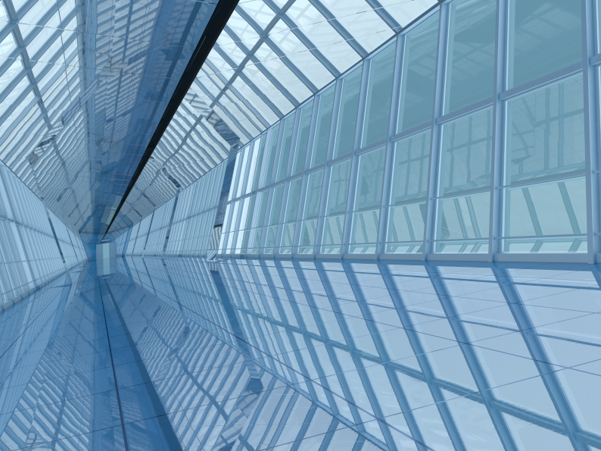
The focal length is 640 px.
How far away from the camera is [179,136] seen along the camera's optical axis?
1869cm

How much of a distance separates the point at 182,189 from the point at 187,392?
3995cm

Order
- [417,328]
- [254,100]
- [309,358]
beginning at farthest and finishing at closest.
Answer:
[254,100] > [417,328] > [309,358]

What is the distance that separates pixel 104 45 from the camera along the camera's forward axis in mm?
9642

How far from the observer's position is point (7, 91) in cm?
1307

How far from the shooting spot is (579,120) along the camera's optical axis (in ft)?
148

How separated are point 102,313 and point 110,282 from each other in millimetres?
10416

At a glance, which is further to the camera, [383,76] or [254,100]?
[383,76]

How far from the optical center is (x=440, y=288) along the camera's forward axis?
725 cm

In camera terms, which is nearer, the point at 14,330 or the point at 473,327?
the point at 473,327

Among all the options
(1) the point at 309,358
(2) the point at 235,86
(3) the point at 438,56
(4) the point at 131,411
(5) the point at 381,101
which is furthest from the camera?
(5) the point at 381,101

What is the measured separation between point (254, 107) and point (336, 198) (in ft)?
52.9

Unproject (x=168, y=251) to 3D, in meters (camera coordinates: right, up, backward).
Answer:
(-8.23, -1.40, -43.17)

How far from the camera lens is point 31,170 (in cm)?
2306

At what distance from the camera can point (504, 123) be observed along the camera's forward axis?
9377 mm

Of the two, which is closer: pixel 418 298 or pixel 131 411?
pixel 131 411

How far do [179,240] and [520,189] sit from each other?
21696mm

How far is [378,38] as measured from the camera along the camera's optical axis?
13.2 metres

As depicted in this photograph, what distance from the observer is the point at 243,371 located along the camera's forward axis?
15.2ft

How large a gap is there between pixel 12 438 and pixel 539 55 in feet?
153

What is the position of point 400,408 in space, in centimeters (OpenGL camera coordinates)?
(45, -77, -325)

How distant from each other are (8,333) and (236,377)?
20.2 ft

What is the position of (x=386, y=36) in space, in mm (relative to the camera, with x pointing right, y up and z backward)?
(1844, 3894, -13353)
